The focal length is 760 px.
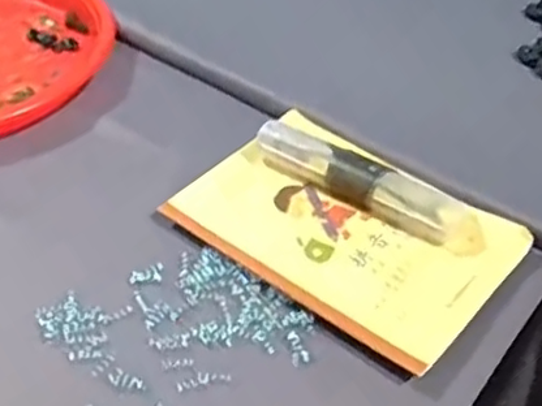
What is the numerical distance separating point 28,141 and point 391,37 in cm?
44.2

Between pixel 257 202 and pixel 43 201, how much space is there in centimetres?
15.0

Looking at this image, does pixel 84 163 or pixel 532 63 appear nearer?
pixel 84 163

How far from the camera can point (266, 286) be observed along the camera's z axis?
1.572 feet

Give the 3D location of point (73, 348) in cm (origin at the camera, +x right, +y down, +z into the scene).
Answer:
(-11.5, 8.5, 45.0)

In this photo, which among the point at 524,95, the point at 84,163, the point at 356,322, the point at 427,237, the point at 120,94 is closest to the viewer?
the point at 356,322

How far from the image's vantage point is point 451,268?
488mm

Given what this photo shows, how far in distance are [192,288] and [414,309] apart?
0.14 m

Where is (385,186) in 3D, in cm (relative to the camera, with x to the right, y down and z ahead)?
(7.7, -1.1, 51.3)

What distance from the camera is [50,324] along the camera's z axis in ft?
1.51

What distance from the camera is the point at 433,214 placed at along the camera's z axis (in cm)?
50.4

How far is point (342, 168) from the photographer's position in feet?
1.71

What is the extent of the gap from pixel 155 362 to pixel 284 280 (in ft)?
0.30

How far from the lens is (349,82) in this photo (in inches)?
35.86

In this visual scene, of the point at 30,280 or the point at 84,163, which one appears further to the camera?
the point at 84,163

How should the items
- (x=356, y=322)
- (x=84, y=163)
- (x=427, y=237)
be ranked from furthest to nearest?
(x=84, y=163) > (x=427, y=237) > (x=356, y=322)

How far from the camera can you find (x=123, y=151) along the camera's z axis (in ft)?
1.89

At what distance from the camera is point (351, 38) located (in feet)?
2.93

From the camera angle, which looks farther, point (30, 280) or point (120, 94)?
point (120, 94)

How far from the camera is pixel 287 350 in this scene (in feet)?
1.48

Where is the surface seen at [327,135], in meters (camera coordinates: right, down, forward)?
(0.043, -0.050, 0.570)

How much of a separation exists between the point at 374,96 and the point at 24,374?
57.0 centimetres

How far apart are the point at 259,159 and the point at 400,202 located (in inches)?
4.30
